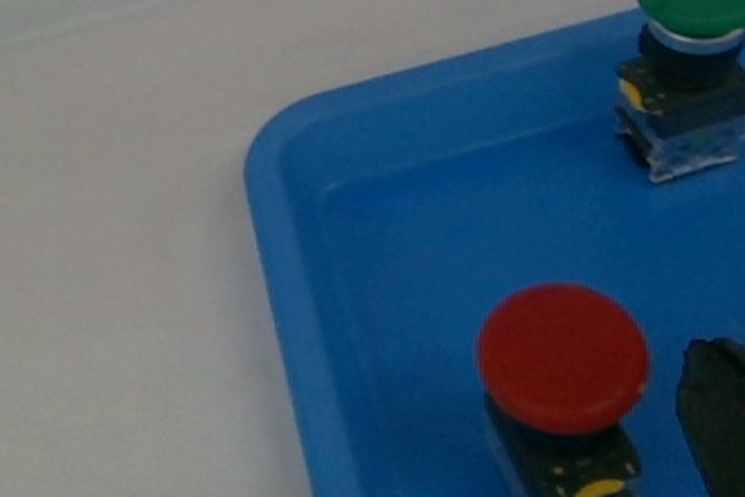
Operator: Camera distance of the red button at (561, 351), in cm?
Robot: 21 centimeters
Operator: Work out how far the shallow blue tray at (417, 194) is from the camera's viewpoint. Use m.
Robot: 0.35 meters
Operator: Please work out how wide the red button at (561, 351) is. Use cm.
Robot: 4 centimeters
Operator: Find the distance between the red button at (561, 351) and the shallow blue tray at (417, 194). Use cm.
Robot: 14 centimeters
